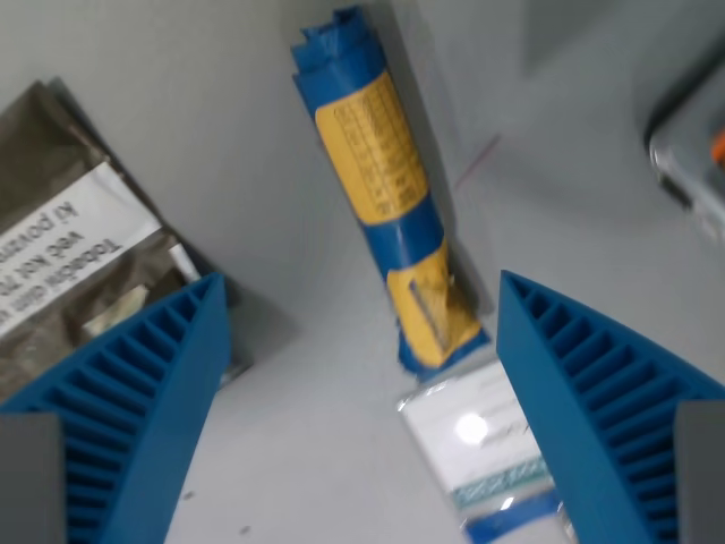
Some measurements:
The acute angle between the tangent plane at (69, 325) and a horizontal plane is 24°.
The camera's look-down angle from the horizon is 68°.
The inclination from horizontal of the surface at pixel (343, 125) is 28°.
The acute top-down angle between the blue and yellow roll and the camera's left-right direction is 68°.
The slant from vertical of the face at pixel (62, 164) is 86°.
